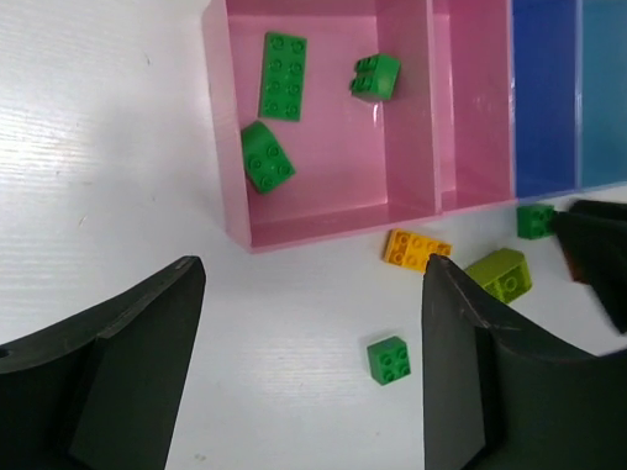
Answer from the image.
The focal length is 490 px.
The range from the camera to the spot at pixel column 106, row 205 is 34.1cm.
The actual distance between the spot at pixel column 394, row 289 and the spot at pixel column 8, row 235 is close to 30.9cm.
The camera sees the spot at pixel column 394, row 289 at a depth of 44.7cm.
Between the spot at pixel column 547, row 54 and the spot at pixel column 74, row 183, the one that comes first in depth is the spot at pixel column 74, row 183.
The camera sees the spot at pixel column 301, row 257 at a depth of 40.6cm.
